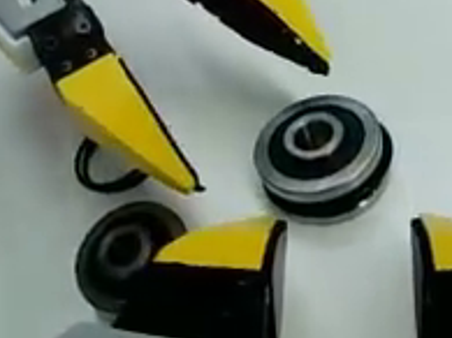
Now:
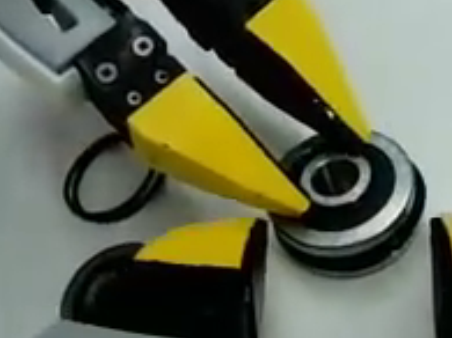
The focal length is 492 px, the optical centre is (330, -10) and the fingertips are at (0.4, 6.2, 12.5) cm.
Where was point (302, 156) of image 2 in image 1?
[288, 117]
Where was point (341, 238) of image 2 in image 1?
[315, 185]
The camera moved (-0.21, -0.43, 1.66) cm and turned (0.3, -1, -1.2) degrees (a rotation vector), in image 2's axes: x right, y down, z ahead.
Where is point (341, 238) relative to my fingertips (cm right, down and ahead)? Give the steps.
In image 1: (315, 185)
Lens distortion: too large to triangulate
Depth by eye ~ 11.0 cm
Right of the camera ~ 0.3 cm
Down from the camera ~ 6.1 cm
From the fingertips = (right, down, depth) - fingertips = (0.3, 6.1, 11.0) - (0.4, 6.2, 12.5) = (-0.1, -0.1, -1.5) cm
Is that point where the fingertips would close? yes
